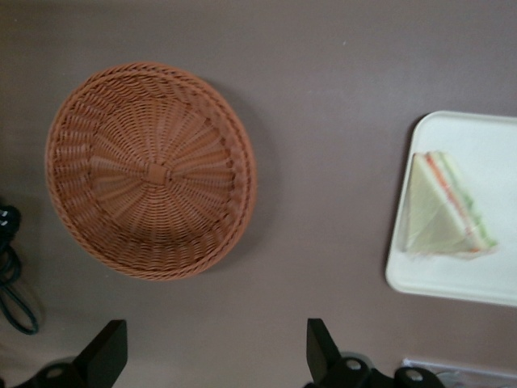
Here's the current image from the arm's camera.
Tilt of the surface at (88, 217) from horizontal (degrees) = 56
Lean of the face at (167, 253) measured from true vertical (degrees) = 38
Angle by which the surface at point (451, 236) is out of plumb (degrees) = 39
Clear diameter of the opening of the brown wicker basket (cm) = 27.1
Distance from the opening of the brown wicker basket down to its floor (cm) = 4.3
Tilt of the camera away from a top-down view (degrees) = 12
